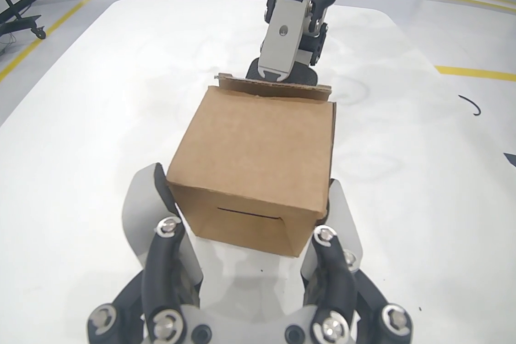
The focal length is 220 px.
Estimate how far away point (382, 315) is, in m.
0.07
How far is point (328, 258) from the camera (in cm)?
8.1
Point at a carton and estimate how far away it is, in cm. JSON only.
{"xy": [249, 172], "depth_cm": 10.6}
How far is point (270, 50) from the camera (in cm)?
13.6
